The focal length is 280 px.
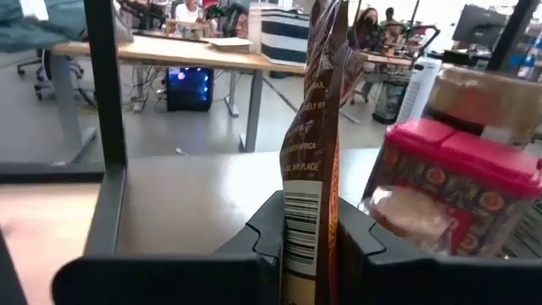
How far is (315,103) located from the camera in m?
0.080

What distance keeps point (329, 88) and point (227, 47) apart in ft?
6.248

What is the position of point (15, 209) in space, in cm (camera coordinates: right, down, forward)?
(-29.5, 6.3, 31.1)

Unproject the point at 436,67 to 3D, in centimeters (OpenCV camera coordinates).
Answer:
(112.2, -59.9, 186.2)

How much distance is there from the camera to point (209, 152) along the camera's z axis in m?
2.243

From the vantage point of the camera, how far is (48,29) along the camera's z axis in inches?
49.12

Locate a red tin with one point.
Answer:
[458,186]

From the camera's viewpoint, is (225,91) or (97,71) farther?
(225,91)

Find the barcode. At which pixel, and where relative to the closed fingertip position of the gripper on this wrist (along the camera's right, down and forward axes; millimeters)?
(301, 215), offset (-2, -2, -33)

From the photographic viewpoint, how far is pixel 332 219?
2.96 inches

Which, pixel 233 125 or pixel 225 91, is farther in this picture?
pixel 225 91

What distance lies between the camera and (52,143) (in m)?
1.950

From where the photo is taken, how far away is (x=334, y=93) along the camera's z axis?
77 mm

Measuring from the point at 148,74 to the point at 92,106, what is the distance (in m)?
0.751

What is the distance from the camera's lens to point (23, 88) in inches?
111.26

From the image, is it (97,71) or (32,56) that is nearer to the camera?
(97,71)

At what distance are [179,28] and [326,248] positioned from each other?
3.182 meters

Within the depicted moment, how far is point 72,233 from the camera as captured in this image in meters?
0.293

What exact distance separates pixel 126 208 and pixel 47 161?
1.908 m
